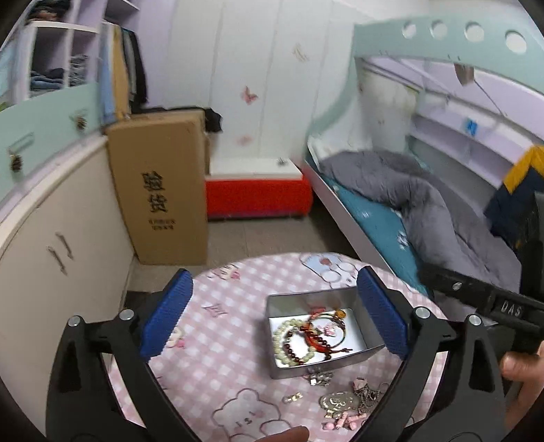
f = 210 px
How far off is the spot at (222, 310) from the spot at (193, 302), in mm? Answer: around 46 mm
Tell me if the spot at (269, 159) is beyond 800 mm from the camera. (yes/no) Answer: yes
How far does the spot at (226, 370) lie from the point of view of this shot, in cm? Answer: around 21.5 cm
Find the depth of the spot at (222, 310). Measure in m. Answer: around 0.287 m
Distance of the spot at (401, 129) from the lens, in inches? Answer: around 67.4 in
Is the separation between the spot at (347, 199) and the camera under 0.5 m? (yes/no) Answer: no
